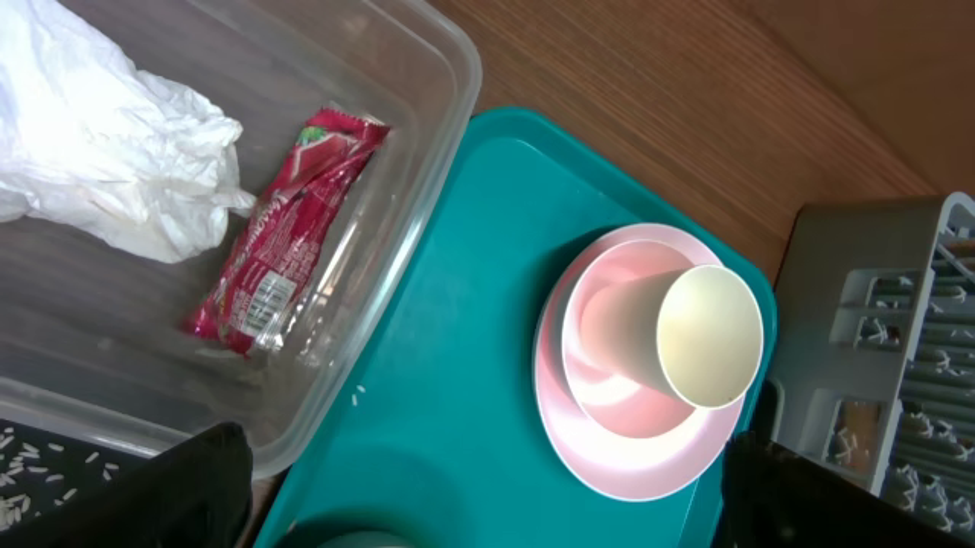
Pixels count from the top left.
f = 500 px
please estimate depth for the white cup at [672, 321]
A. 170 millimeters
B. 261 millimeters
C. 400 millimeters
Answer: B
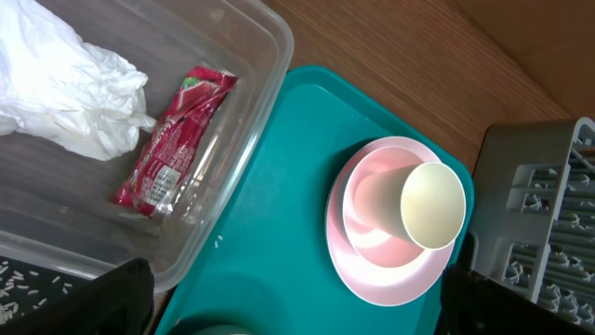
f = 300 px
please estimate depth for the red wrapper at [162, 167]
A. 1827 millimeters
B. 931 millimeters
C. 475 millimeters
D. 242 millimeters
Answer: D
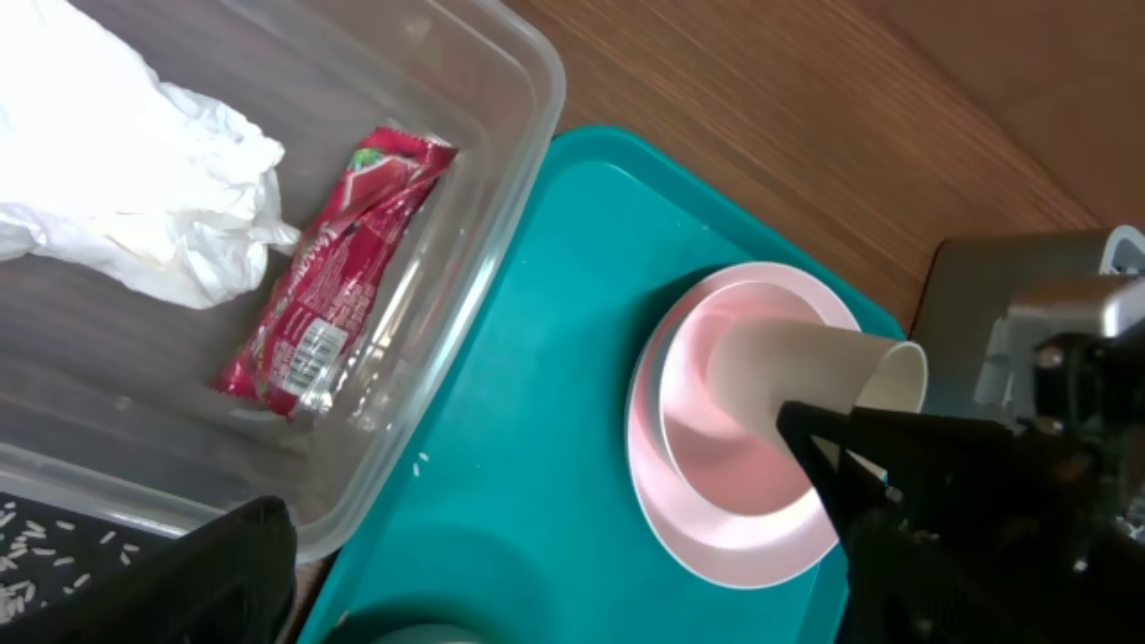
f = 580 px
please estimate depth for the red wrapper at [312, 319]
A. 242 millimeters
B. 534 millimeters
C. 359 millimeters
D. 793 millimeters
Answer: A
